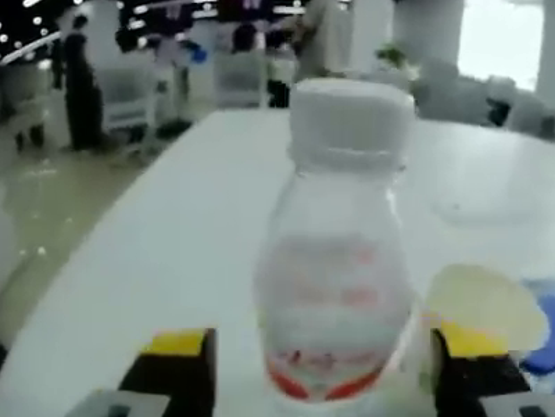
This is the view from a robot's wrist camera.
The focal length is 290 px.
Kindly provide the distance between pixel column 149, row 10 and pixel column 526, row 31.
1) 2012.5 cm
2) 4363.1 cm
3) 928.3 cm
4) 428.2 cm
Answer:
4
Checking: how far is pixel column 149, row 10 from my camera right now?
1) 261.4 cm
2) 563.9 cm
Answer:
1
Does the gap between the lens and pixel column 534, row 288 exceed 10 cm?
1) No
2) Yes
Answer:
2
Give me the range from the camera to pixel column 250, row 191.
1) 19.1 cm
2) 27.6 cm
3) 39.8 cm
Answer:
3
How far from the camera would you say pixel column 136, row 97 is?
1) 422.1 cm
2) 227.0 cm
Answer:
2
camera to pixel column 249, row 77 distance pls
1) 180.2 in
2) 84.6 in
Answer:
2
